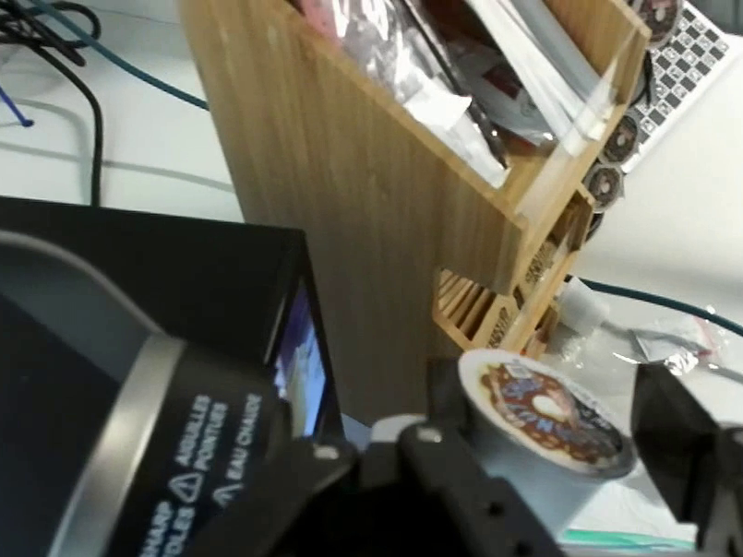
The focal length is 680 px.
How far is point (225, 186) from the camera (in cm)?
76.2
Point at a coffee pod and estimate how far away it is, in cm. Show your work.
Pixel: (549, 444)
Opposite edges: (461, 356), (597, 491)
Apparent size = √((597 − 461)² + (491 − 356)²) = 192 px
Real size ≈ 4.5 cm
Distance from the camera = focal length × real size / apparent size = 680 × 4.5 / 192 = 15.9 cm
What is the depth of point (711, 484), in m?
0.121
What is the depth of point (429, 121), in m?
0.336
